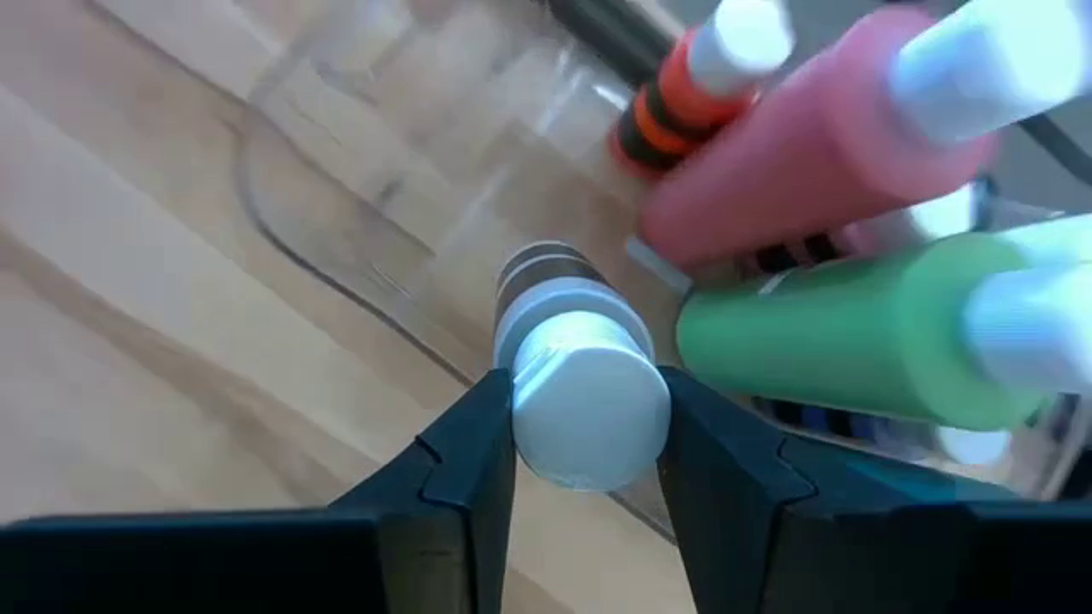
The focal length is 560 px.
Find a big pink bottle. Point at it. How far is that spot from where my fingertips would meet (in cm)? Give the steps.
Where the fingertips would meet: at (597, 396), depth ~ 10.9 cm
Big pink bottle: at (865, 137), depth ~ 13.2 cm
Forward = object depth - fingertip depth = 13.2 - 10.9 = 2.3 cm
Right of the fingertips ~ 6.7 cm
Down from the fingertips ~ -5.8 cm
Total distance = sqrt(forward**2 + right**2 + down**2) = sqrt(2.3**2 + 6.7**2 + (-5.8)**2) = 9.2 cm
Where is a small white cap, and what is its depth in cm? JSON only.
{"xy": [592, 398], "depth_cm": 9.1}
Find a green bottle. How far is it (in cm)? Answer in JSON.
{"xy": [836, 335], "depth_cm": 15.4}
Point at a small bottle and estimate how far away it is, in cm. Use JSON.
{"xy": [729, 52], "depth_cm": 17.0}
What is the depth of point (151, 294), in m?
0.230
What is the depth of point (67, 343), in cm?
22.3
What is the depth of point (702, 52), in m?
0.181
